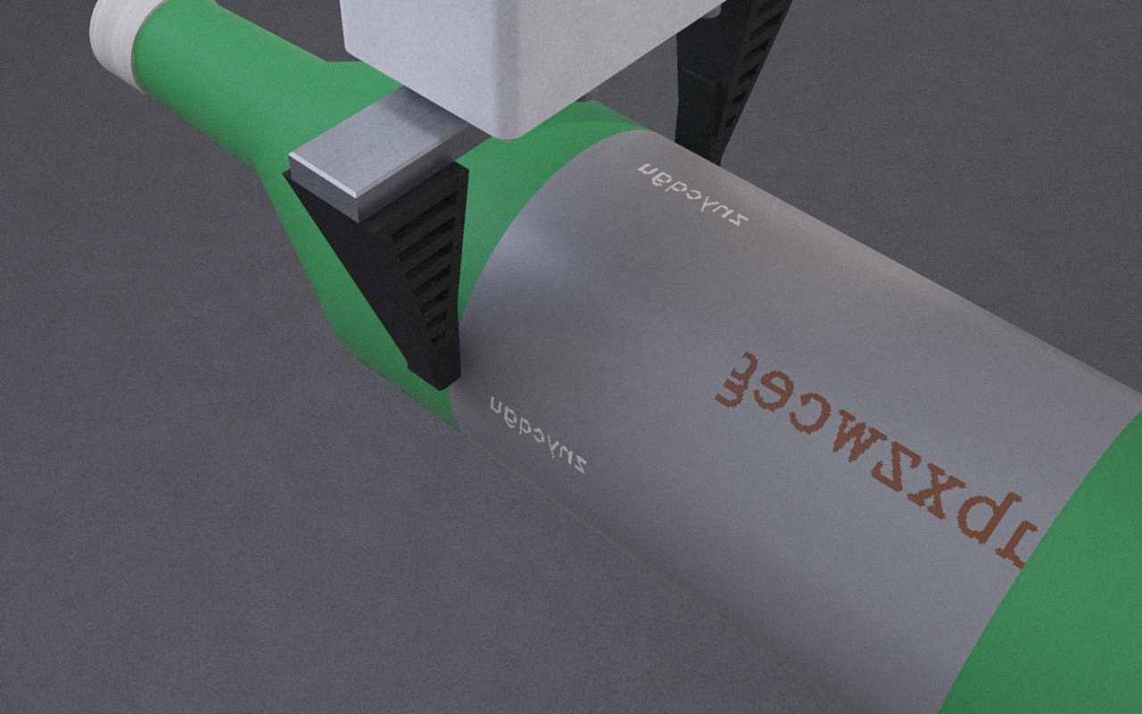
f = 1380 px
### is the bottle at (734, 393) closer than 10 centimetres to the camera
No

### Camera distance of point (1079, 366), in centimetres? Round it. Answer in a sentence.
The z-distance from the camera to point (1079, 366) is 24 centimetres.

### From where the camera is, is point (1041, 594) the more distant one compared to point (469, 164)?
No

### I want to know how far point (652, 287) is from the camera. Answer in centimetres. Round it. Answer in a sentence.
The estimated depth of point (652, 287) from the camera is 25 centimetres.

### How far is point (661, 71) beyond point (897, 265) as seen from the camera, in centimetres? Round it. Answer in a sentence.
Subtracting the depth of point (897, 265) from that of point (661, 71) gives 205 centimetres.

### So how far away from us is point (744, 246) in this picture, in centimetres? Round it. Answer in a sentence.
The camera's distance to point (744, 246) comes out to 25 centimetres.

